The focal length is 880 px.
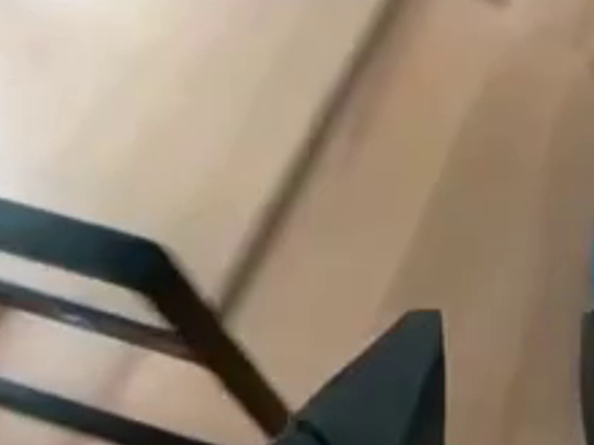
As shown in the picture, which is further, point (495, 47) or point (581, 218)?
point (495, 47)

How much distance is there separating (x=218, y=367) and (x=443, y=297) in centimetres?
17.3

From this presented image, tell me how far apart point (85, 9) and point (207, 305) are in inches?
5.30

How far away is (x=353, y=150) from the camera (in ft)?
1.41

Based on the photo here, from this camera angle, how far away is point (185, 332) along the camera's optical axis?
200 millimetres

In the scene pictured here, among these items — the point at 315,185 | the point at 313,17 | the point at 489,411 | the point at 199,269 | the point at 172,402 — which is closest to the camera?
the point at 199,269

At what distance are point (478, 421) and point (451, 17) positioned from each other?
0.770ft

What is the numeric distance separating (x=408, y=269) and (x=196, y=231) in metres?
0.17

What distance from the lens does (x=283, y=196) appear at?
9.15 inches

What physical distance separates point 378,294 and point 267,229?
0.16m

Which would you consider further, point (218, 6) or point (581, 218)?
point (581, 218)

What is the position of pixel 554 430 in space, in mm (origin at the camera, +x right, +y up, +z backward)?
(97, -79, -322)

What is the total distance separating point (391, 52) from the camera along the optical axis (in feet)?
1.52

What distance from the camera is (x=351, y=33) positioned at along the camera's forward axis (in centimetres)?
25.8

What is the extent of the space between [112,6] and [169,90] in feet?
0.16

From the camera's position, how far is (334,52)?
0.833 feet

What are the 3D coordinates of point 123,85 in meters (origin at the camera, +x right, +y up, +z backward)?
(-0.049, 0.040, -0.265)

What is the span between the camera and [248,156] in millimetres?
237

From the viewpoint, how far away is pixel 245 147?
0.784 ft

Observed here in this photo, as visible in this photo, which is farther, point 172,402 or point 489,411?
point 172,402

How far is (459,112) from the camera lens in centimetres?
42.9

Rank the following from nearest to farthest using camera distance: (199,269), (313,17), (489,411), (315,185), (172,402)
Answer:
1. (199,269)
2. (313,17)
3. (489,411)
4. (172,402)
5. (315,185)

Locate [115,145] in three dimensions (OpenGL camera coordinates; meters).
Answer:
(-0.048, 0.021, -0.251)
